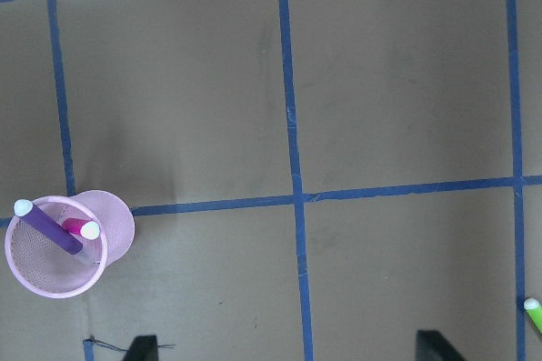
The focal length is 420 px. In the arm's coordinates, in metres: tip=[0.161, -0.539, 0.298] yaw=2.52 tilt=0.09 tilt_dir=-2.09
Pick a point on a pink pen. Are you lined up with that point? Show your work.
Pink pen: at (85, 228)
Where the gripper would land: (268, 237)
Offset right in the picture ~ -0.156 m
Offset up in the picture ~ 0.025 m
Picture right, in the arm's axes = (cos(yaw), sin(yaw)) = (cos(2.52), sin(2.52)) = (-0.813, 0.582)
Picture up, in the arm's axes = (-sin(yaw), cos(yaw)) = (-0.582, -0.813)
Move = offset right * picture right + offset up * picture up = -0.156 * (-0.813, 0.582) + 0.025 * (-0.582, -0.813) = (0.112, -0.111) m
Goal = tip + move = (0.161, -0.539) + (0.112, -0.111) = (0.273, -0.650) m
Distance to move = sqrt(0.112**2 + (-0.111)**2) = 0.158 m
Lined up (within 0.02 m)? 0.158 >= 0.02, so no
